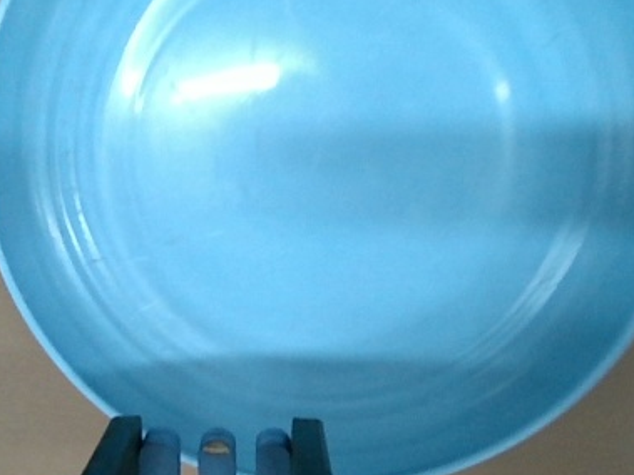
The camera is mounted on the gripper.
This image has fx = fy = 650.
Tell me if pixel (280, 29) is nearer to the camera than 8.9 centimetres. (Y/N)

N

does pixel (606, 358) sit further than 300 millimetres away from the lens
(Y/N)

N

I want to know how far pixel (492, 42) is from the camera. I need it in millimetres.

193 millimetres from the camera.

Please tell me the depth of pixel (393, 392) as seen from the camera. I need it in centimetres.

Pixel (393, 392) sits about 21.0 centimetres away.

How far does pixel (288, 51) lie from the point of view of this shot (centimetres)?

Somewhere near 19.6 centimetres.

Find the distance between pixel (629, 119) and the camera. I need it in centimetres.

Maybe 18.5 centimetres.

